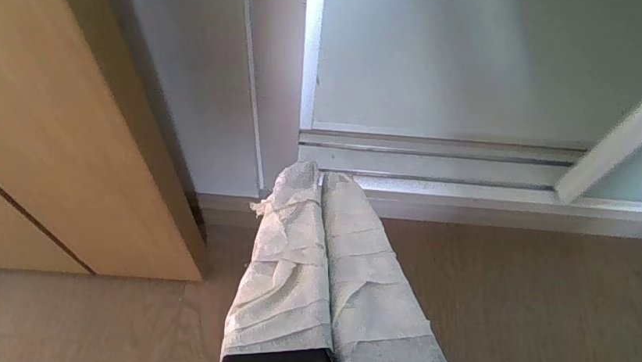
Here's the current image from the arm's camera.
How much further away from here is pixel <449, 276> than pixel <198, 270>? I need it in cm. Round it.
=> 11
Looking at this photo, what's the depth of pixel <344, 40>? I need it in cm. Round it.
=> 87
Let me know the depth of pixel <474, 207>. I need it in cm. Round it.
=> 79
